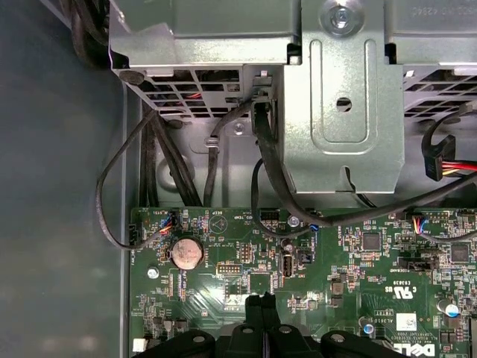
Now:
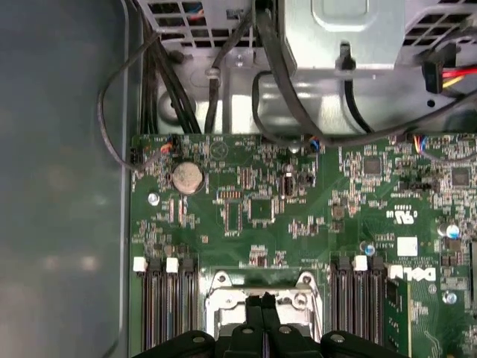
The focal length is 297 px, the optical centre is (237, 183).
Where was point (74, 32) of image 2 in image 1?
[72, 135]
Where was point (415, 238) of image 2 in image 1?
[414, 314]
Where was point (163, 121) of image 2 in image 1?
[162, 188]
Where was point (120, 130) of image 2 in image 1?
[119, 208]
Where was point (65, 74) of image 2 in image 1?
[64, 182]
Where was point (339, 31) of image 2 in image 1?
[339, 154]
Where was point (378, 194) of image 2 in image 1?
[377, 269]
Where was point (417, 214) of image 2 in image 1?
[416, 289]
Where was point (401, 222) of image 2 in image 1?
[400, 297]
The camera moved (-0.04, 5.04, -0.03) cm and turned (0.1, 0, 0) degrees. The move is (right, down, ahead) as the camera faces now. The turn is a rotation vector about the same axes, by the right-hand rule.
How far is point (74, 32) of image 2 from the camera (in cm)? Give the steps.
Match in image 1: (72, 135)
Lens distortion: small
With the camera's turn undone = (72, 135) rotated by (-0.1, 0, 0) degrees = (72, 136)
Parallax in y = 136 − 32 = 104 px
Pixels from centre = 136 − 183 = -47 px
Depth = (focal length × move down − pixels from centre × move ahead) / parallax = (297 × 5.04 − (-47) × (-0.03)) / 104 = (1496.88 − 1.41) / 104 = 1495.47 / 104 = 14.4 cm
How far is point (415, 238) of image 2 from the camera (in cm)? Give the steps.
Match in image 1: (414, 314)
Lens distortion: small
With the camera's turn undone = (414, 314) rotated by (-0.1, 0, 0) degrees = (414, 315)
Parallax in y = 315 − 238 = 77 px
Pixels from centre = 315 − 183 = 132 px
Depth = (focal length × move down − pixels from centre × move ahead) / parallax = (297 × 5.04 − 132 × (-0.03)) / 77 = (1496.88 − (-3.96)) / 77 = 1500.84 / 77 = 19.5 cm
